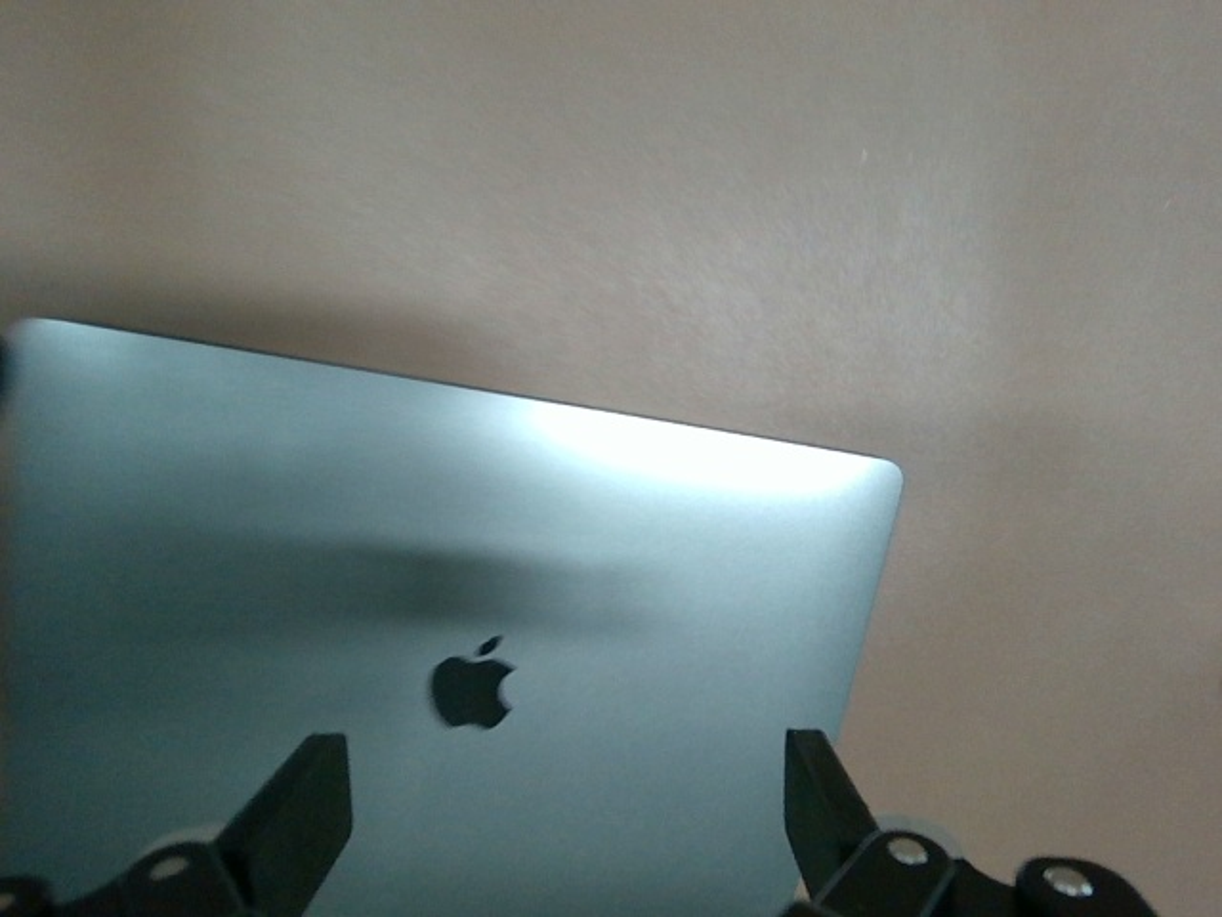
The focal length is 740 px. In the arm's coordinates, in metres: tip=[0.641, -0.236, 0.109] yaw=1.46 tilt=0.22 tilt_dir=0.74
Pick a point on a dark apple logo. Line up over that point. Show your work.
Dark apple logo: pixel (474, 684)
Spot straight below the gripper: (539, 572)
Gap right in the image ≈ -0.026 m
Gap up in the image ≈ -0.041 m
Image right, in the arm's axes = (cos(yaw), sin(yaw)) = (cos(1.46), sin(1.46)) = (0.111, 0.994)
Image up, in the arm's axes = (-sin(yaw), cos(yaw)) = (-0.994, 0.111)
Move = gap right · image right + gap up · image up = -0.026 · (0.111, 0.994) + (-0.041) · (-0.994, 0.111) = (0.038, -0.030) m
Goal = tip + move = (0.641, -0.236) + (0.038, -0.030) = (0.679, -0.266) m
Length of the move = √(0.038² + (-0.030)²) = 0.048 m
Lined up to begin with (within 0.02 m)? 0.048 ≥ 0.02, so no
